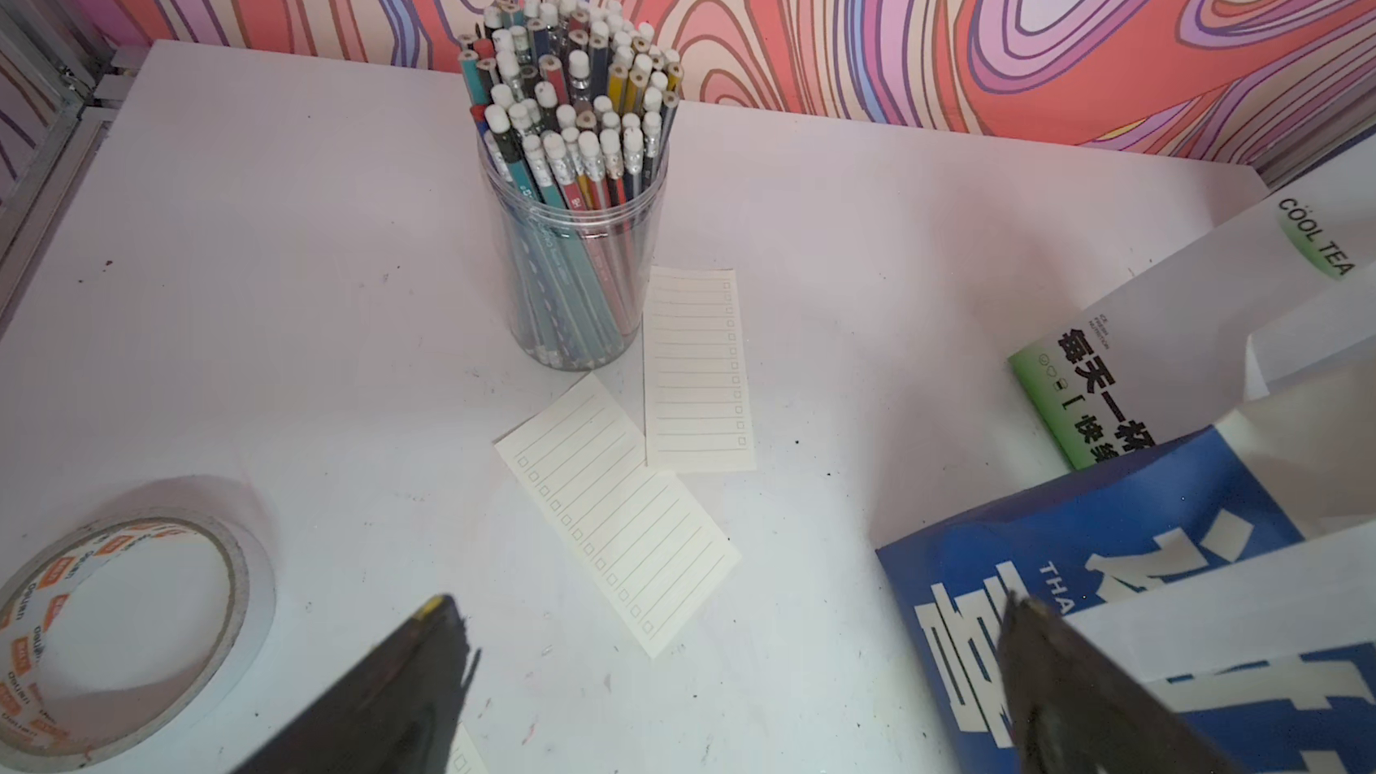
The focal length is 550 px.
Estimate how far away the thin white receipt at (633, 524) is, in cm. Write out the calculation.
Real size ≈ 13.9 cm
Edge pixels: (545, 410), (697, 607)
Size in pixels = √((697 − 545)² + (607 − 410)²) = 249 px
Distance from the camera = focal length × real size / size in pixels = 550 × 13.9 / 249 = 30.7 cm
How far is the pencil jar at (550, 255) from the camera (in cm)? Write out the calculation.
Real size ≈ 7.7 cm
Edge pixels: (497, 251), (650, 264)
Size in pixels = √((650 − 497)² + (264 − 251)²) = 154 px
Distance from the camera = focal length × real size / size in pixels = 550 × 7.7 / 154 = 27.5 cm
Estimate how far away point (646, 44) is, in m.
0.213
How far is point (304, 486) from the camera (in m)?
0.285
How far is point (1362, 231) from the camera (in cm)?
26.5
